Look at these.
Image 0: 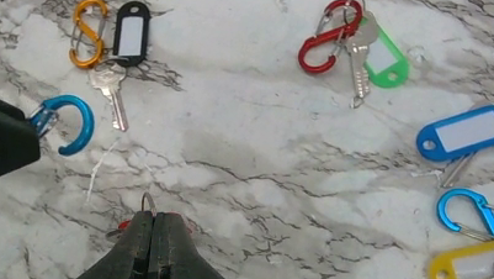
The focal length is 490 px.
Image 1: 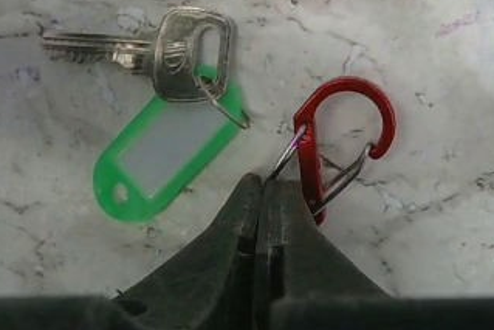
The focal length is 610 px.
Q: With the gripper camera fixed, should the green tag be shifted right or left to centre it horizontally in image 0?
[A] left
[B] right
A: A
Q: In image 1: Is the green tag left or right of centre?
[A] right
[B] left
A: B
